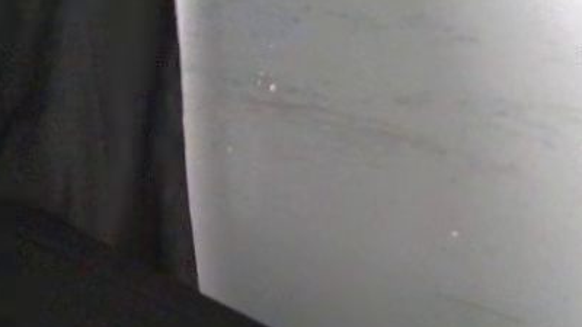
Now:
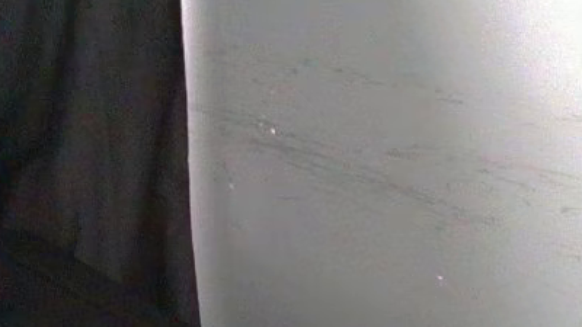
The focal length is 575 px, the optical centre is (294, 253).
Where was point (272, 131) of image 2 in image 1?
[272, 87]
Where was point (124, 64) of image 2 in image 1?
[113, 19]
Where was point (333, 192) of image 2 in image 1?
[338, 148]
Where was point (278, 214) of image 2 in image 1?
[280, 176]
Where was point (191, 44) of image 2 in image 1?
[184, 0]
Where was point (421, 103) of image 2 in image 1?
[431, 45]
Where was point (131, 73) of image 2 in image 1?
[121, 29]
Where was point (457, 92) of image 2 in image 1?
[471, 29]
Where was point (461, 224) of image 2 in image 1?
[477, 174]
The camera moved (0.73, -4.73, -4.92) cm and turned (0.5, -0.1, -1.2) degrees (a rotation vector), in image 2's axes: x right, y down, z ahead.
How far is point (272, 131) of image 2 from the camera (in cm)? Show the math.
In image 1: (272, 87)
Lens distortion: small
With the camera's turn undone = (272, 87) rotated by (-0.5, 0.1, 1.2) degrees = (276, 92)
Shift in y = 92 - 131 = -39 px
Pixels from centre = 92 - 253 = -161 px
Depth = (focal length * move down - pixels from centre * move ahead) / shift = (575 * (-4.73) - (-161) * (-4.92)) / (-39) = (-2719.75 - 792.12) / (-39) = -3511.87 / (-39) = 90.0 cm
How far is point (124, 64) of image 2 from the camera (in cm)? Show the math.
In image 1: (113, 19)
Lens distortion: small
With the camera's turn undone = (113, 19) rotated by (-0.5, 0.1, 1.2) degrees = (120, 21)
Shift in y = 21 - 64 = -43 px
Pixels from centre = 21 - 253 = -232 px
Depth = (focal length * move down - pixels from centre * move ahead) / shift = (575 * (-4.73) - (-232) * (-4.92)) / (-43) = (-2719.75 - 1141.44) / (-43) = -3861.19 / (-43) = 89.8 cm
